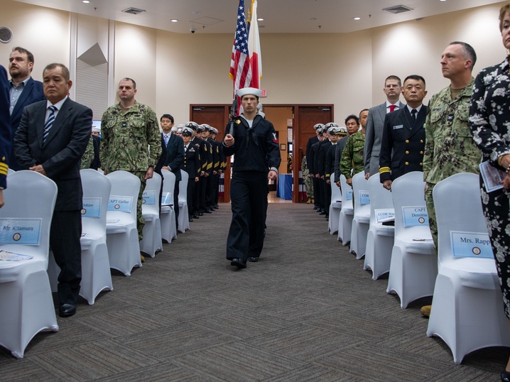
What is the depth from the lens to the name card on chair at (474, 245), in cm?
250.6
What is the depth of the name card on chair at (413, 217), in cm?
337.3
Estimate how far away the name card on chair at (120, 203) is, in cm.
418.8
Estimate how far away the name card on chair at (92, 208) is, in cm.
357.4
